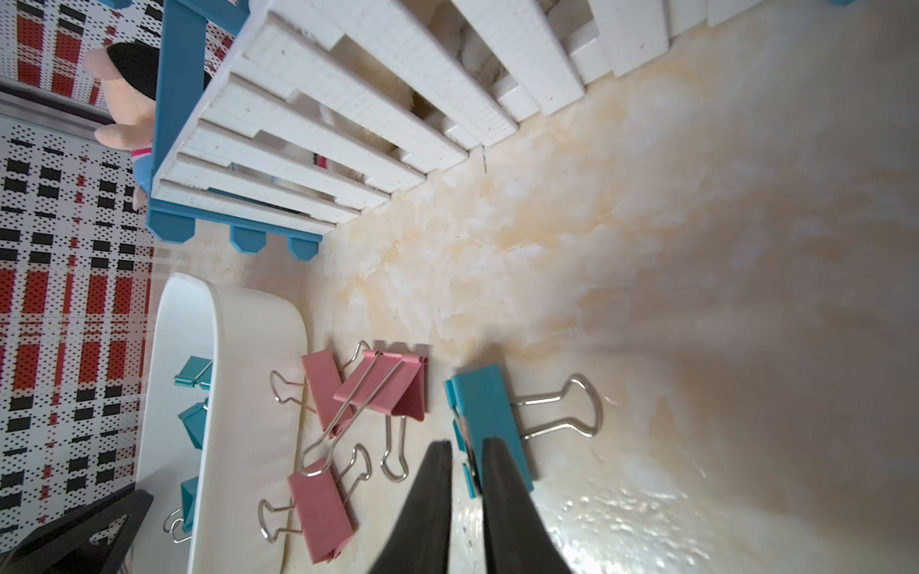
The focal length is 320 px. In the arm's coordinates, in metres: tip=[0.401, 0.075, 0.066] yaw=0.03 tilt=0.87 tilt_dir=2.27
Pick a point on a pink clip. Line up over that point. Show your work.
Pink clip: at (400, 397)
Going straight down, the gripper lands at: (541, 427)
Gap right in the image ≈ -0.069 m
Gap up in the image ≈ 0.008 m
Image right, in the arm's axes = (cos(yaw), sin(yaw)) = (cos(0.03), sin(0.03)) = (1.000, 0.030)
Image up, in the arm's axes = (-sin(yaw), cos(yaw)) = (-0.030, 1.000)
Move = gap right × image right + gap up × image up = -0.069 × (1.000, 0.030) + 0.008 × (-0.030, 1.000) = (-0.069, 0.006) m
New position = tip + move = (0.401, 0.075) + (-0.069, 0.006) = (0.332, 0.081) m
Length of the move = √((-0.069)² + 0.006²) = 0.069 m
Lined up before the move (within 0.02 m)? 0.069 ≥ 0.02, so no
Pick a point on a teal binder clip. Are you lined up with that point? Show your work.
Teal binder clip: at (480, 403)
Going straight down, the gripper lands at: (541, 427)
Gap right in the image ≈ -0.018 m
Gap up in the image ≈ 0.011 m
Image right, in the arm's axes = (cos(yaw), sin(yaw)) = (cos(0.03), sin(0.03)) = (1.000, 0.030)
Image up, in the arm's axes = (-sin(yaw), cos(yaw)) = (-0.030, 1.000)
Move = gap right × image right + gap up × image up = -0.018 × (1.000, 0.030) + 0.011 × (-0.030, 1.000) = (-0.018, 0.010) m
New position = tip + move = (0.401, 0.075) + (-0.018, 0.010) = (0.383, 0.085) m
Length of the move = √((-0.018)² + 0.010²) = 0.021 m
Lined up (within 0.02 m)? 0.021 ≥ 0.02, so no
